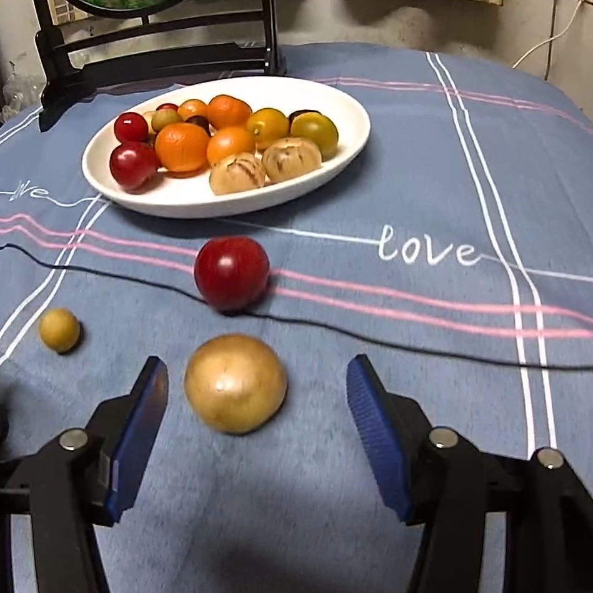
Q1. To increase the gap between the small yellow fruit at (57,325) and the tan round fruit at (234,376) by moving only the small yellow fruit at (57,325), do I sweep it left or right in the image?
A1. left

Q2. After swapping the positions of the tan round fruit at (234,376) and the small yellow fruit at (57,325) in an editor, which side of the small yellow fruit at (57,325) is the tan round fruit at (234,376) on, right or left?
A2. left

